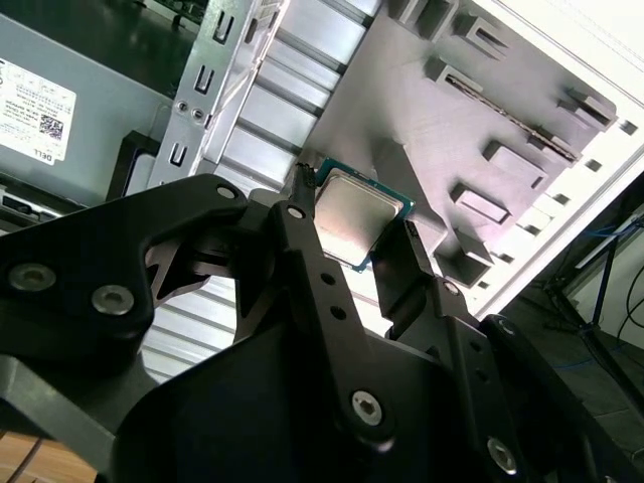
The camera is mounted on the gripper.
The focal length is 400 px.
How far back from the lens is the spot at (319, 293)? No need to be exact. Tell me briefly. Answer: 3 inches from the camera.
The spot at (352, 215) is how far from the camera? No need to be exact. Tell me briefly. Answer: The camera is 6 inches from the spot at (352, 215).
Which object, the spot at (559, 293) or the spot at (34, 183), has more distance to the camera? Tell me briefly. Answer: I'd go with the spot at (559, 293).
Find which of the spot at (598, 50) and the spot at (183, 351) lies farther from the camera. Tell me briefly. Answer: I think the spot at (183, 351).
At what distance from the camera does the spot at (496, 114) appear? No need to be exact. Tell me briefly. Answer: The spot at (496, 114) sits about 13 inches away.
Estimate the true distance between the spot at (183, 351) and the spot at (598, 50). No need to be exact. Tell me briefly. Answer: Just about 21 inches.
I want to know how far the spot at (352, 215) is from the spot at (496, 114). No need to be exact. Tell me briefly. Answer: It comes to 10 inches.
